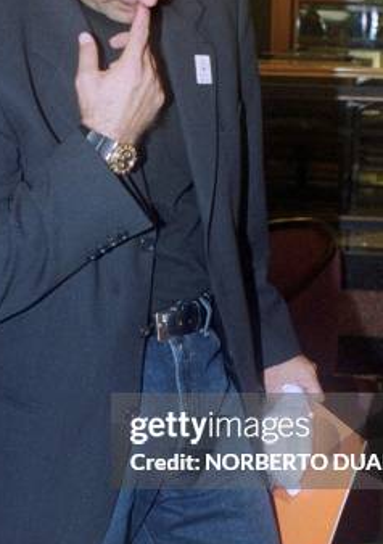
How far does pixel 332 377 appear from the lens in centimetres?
384

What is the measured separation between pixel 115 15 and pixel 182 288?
380 mm

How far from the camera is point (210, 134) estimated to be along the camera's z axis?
1620 mm

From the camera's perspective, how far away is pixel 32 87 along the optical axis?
1509mm

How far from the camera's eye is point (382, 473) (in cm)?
392

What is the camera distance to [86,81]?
1.42 m

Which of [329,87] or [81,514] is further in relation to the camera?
[329,87]

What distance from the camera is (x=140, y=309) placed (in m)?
1.56

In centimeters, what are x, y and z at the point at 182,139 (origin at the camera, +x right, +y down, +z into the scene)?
(-1, -18, 163)

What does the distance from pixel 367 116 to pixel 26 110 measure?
12.1ft

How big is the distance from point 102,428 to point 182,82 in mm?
471

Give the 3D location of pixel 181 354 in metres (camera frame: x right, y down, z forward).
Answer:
(-0.01, 0.11, 1.65)

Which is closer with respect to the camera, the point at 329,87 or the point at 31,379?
the point at 31,379

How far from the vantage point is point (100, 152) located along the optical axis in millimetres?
1414

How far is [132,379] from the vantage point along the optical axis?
1586mm

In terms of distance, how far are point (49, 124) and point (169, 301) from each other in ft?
1.00

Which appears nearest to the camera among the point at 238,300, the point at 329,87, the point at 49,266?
the point at 49,266

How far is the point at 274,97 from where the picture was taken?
5366mm

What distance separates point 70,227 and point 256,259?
54cm

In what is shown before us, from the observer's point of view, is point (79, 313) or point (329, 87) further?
point (329, 87)

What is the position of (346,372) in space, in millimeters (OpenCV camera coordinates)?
(618, 400, 4866)

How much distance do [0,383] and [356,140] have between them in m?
3.65

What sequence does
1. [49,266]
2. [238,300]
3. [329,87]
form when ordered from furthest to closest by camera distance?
[329,87] → [238,300] → [49,266]
